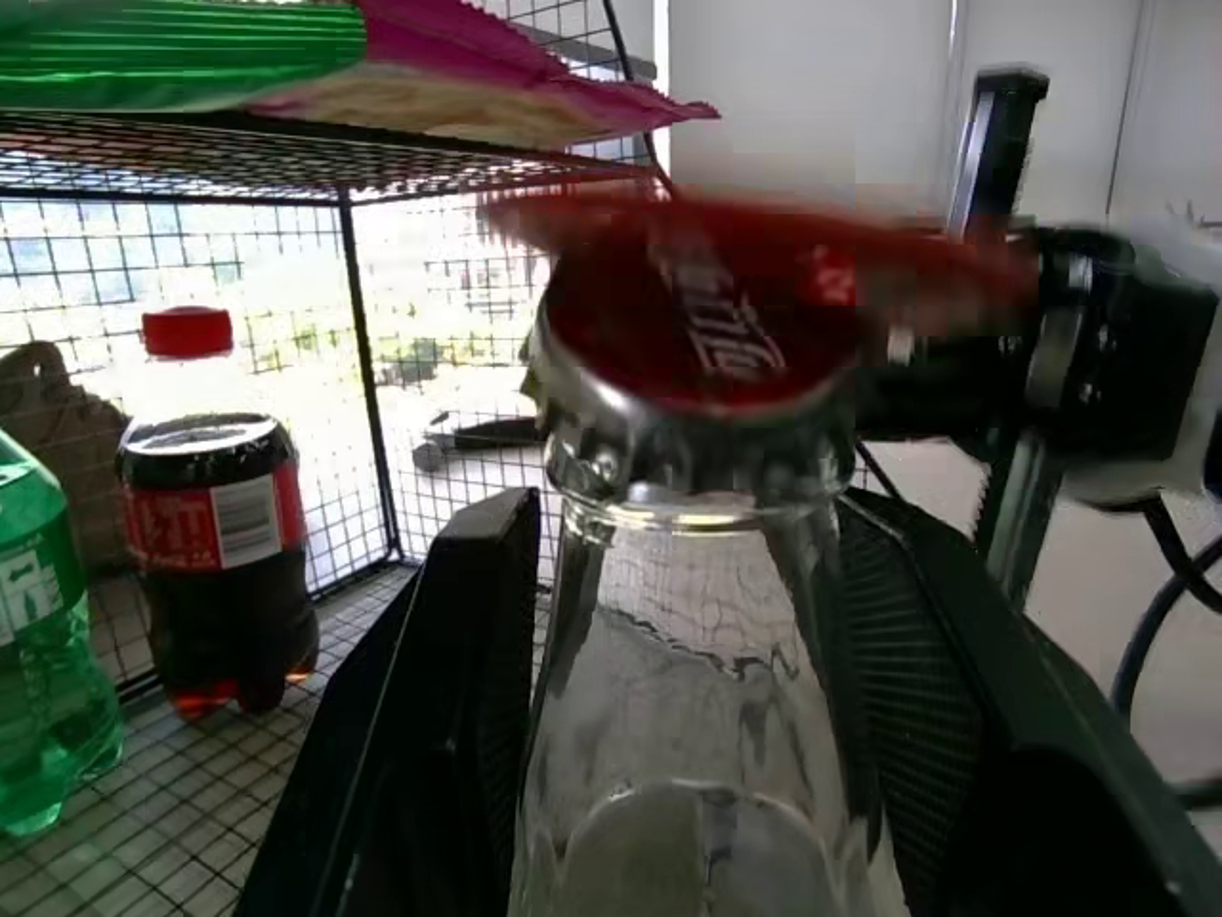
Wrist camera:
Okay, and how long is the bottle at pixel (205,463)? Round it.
about 15 centimetres
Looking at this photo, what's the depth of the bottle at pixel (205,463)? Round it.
about 27 centimetres
